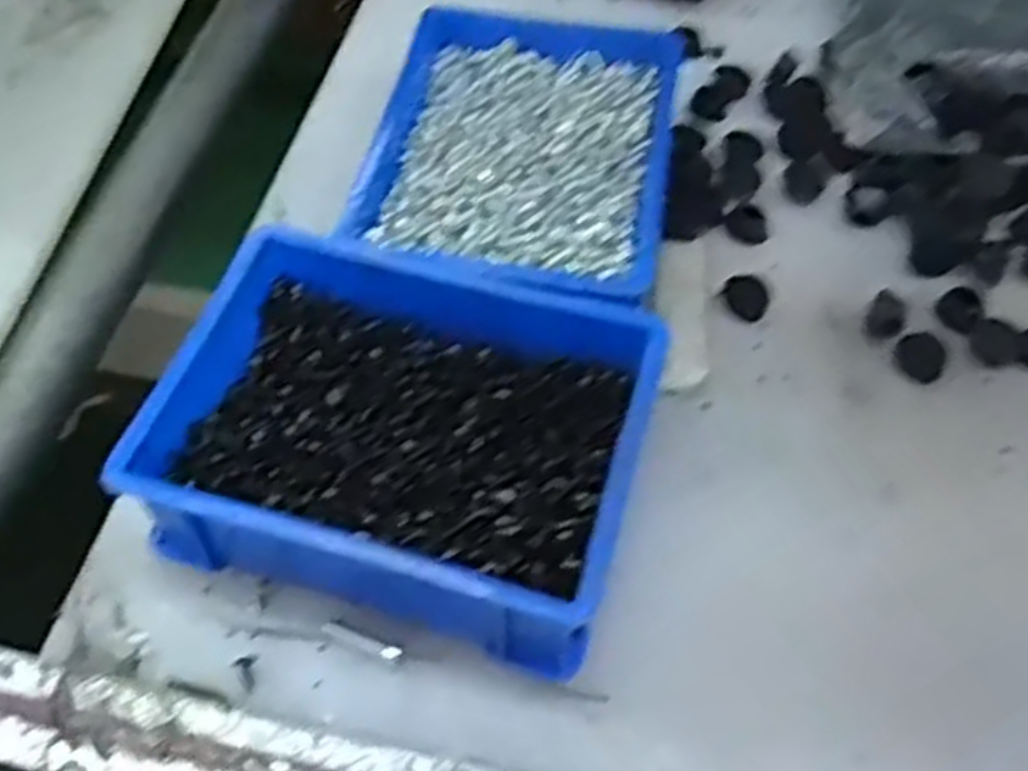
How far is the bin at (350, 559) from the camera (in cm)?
45.0
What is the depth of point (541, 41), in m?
0.523
